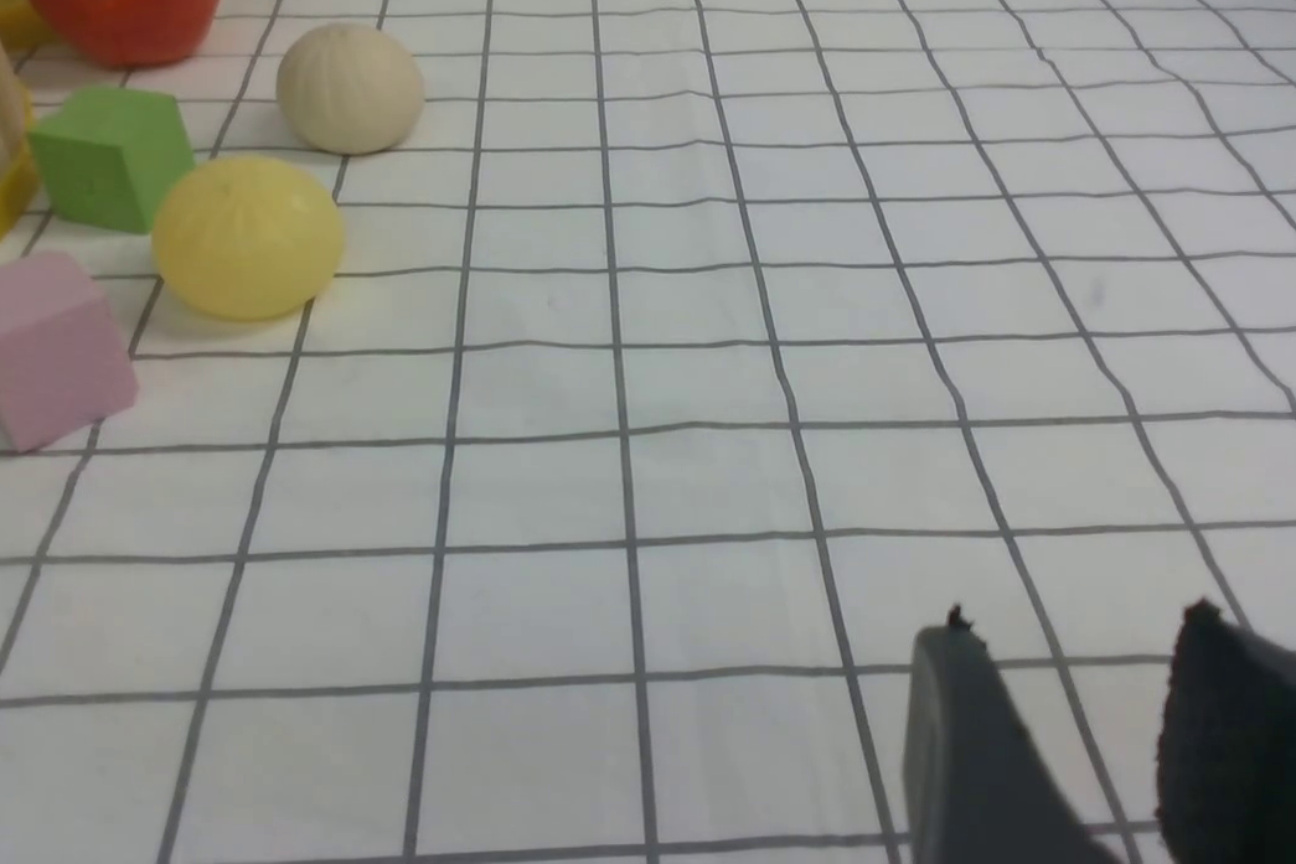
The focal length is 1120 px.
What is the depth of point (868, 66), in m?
0.475
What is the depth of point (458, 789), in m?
0.233
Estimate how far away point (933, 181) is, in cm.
40.9
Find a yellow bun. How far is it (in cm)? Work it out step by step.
Location: (248, 227)
Opposite edges: (248, 156), (248, 320)
Span in the image = 320 − 156 = 164 px
True span ≈ 4.9 cm
Distance from the camera = focal length × true span / span in the image = 1120 × 4.9 / 164 = 33.5 cm
